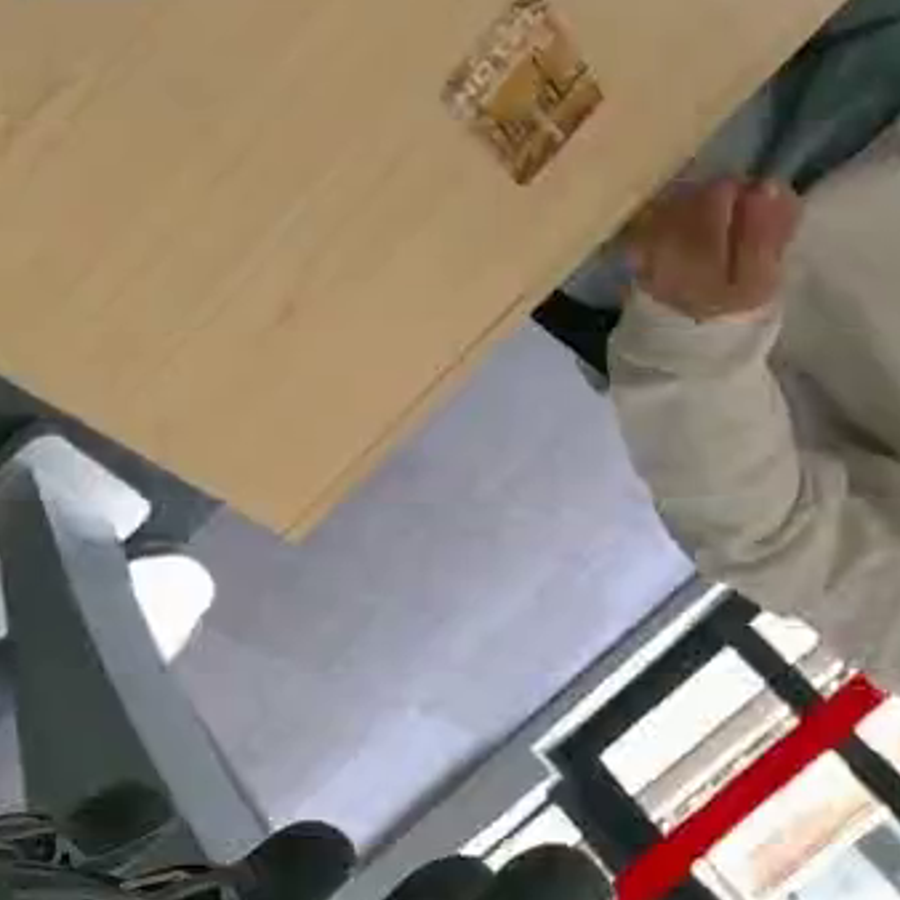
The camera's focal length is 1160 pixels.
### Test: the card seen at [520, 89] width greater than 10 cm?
no

